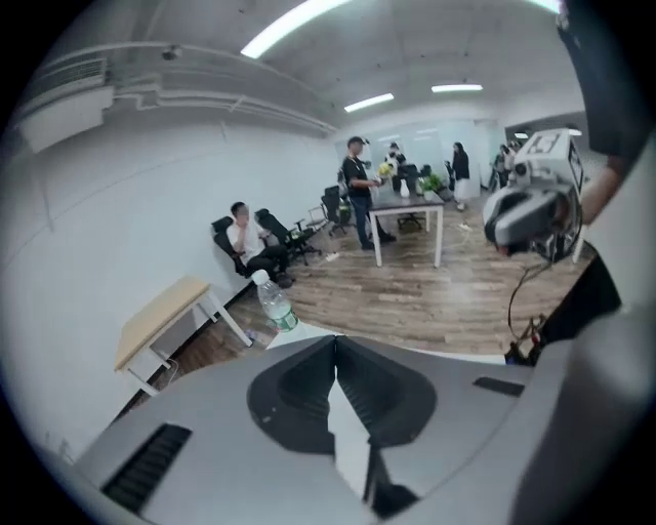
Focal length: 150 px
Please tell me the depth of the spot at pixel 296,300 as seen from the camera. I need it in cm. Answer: Around 183.6 centimetres.
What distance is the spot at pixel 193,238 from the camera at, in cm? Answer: That's 160.0 centimetres.
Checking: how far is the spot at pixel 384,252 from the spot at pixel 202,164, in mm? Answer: About 2965 millimetres, straight-line.
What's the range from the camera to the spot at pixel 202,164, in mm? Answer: Roughly 1589 millimetres from the viewpoint.
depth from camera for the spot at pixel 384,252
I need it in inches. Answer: Roughly 88.2 inches.
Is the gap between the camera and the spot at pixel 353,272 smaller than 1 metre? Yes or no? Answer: no
